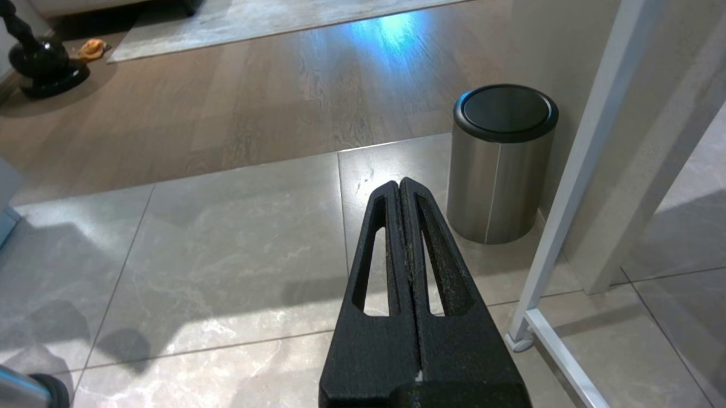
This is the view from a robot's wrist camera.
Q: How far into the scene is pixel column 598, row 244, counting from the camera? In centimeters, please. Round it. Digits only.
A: 73
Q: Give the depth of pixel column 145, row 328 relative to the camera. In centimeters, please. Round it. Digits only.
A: 88
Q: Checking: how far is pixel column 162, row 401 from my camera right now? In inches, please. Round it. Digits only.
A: 30
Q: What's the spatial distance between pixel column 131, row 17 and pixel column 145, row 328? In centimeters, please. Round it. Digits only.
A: 200
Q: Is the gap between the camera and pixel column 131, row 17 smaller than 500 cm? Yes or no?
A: Yes.
